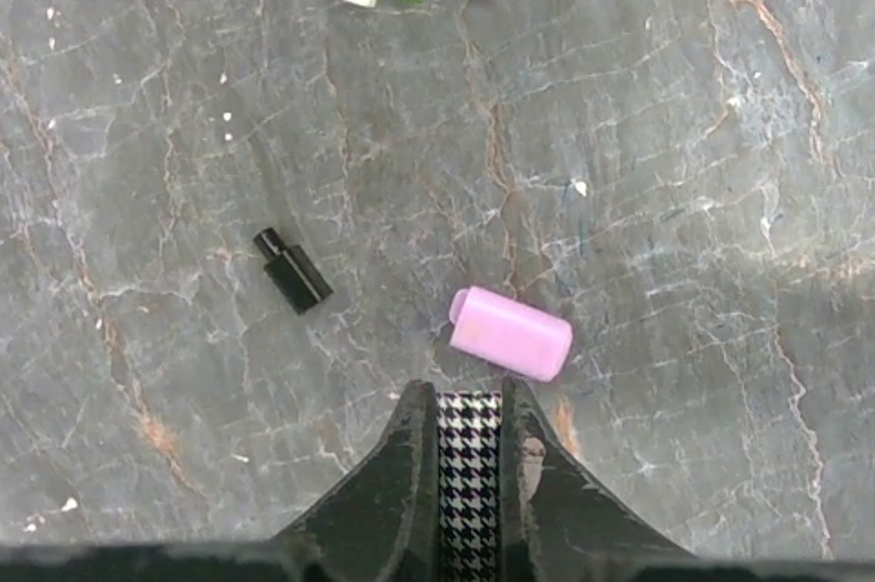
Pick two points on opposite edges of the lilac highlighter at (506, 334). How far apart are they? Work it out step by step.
True span ≈ 2.3 cm
Opposite edges: (495, 365), (519, 304)
Span in pixels = √((519 − 495)² + (365 − 304)²) = 66 px
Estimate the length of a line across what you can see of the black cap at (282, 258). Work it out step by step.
True span ≈ 3.3 cm
Opposite edges: (261, 231), (316, 303)
Span in pixels = √((316 − 261)² + (303 − 231)²) = 91 px
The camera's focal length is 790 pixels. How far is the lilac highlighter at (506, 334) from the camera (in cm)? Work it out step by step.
Distance = focal length × true span / span in pixels = 790 × 2.3 / 66 = 27.5 cm
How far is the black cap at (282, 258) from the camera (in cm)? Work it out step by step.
Distance = focal length × true span / span in pixels = 790 × 3.3 / 91 = 28.6 cm
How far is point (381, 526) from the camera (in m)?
0.081
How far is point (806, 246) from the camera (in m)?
0.270
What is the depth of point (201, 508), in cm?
32.9
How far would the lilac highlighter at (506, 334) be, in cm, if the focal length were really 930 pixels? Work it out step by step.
Distance = focal length × true span / span in pixels = 930 × 2.3 / 66 = 32.4 cm
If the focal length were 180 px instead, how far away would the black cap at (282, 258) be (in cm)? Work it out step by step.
Distance = focal length × true span / span in pixels = 180 × 3.3 / 91 = 6.5 cm
